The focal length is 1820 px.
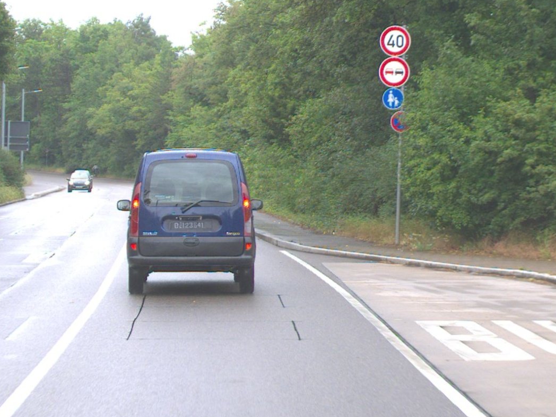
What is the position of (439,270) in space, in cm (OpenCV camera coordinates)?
(251, 96, 2820)

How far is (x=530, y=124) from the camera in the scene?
32.3 metres

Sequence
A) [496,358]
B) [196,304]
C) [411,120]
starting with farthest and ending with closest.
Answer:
[411,120], [196,304], [496,358]

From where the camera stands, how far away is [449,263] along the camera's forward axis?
97.2ft

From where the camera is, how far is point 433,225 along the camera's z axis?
1434 inches

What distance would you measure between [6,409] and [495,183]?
71.2ft

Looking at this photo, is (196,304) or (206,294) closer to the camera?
(196,304)

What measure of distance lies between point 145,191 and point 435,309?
407 centimetres

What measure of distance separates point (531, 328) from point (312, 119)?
41.0 m

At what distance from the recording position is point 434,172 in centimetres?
3374

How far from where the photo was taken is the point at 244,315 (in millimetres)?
19440

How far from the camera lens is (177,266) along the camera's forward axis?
71.9ft

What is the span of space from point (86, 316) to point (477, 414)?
8.16 meters

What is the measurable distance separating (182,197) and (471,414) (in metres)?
10.6

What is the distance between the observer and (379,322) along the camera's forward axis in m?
18.7

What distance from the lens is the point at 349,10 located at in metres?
41.5

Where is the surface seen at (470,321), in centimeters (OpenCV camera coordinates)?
(201, 117, 1897)

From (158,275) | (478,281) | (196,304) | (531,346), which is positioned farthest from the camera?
(478,281)

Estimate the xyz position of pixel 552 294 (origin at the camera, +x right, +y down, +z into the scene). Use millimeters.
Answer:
(3466, 1079, 22922)

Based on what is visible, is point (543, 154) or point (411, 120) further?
point (411, 120)

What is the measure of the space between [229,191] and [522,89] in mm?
12716

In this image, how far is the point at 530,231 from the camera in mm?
32658

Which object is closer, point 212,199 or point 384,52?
point 212,199
